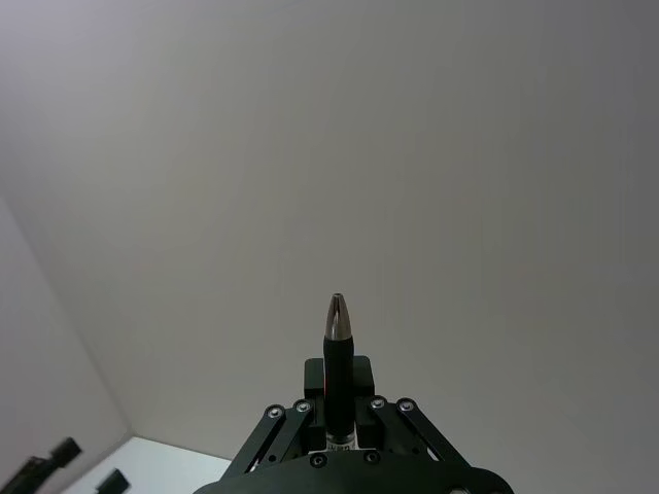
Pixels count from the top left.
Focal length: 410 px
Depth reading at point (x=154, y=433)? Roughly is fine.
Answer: Roughly 83 cm from the viewpoint.
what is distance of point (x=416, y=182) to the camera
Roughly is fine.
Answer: The camera is 35 cm from point (x=416, y=182).
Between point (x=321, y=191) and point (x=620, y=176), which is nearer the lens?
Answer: Point (x=620, y=176) is closer to the camera.
